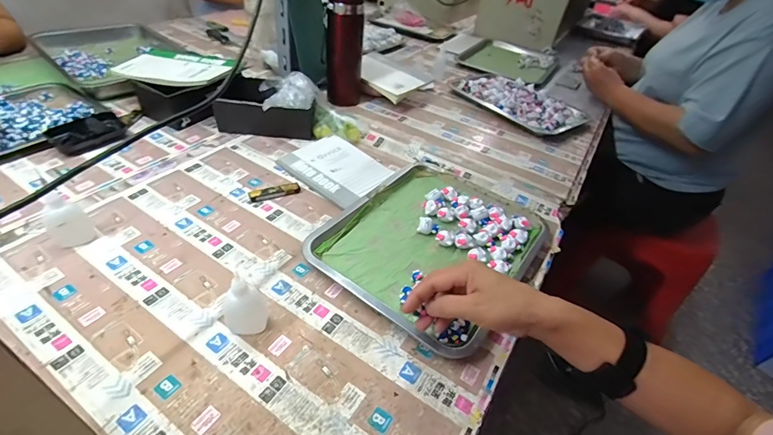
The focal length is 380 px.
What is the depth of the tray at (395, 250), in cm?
55.4
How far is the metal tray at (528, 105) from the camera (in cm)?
85.0
